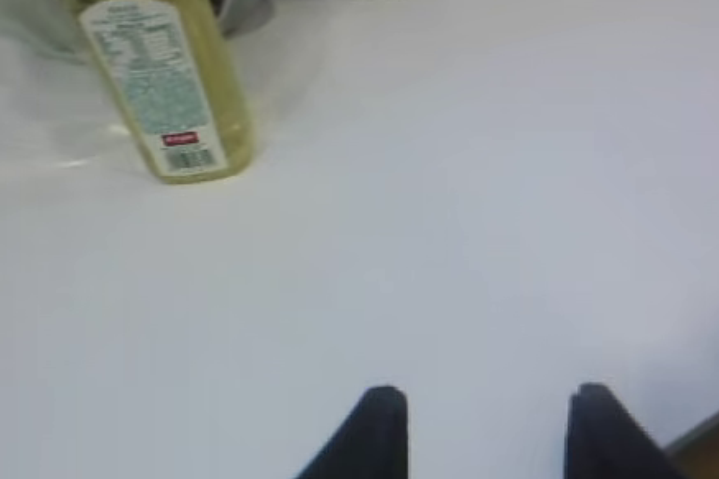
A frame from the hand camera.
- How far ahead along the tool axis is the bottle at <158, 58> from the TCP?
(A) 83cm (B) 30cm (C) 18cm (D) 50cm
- (B) 30cm
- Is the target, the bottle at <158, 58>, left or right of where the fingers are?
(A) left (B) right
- (A) left
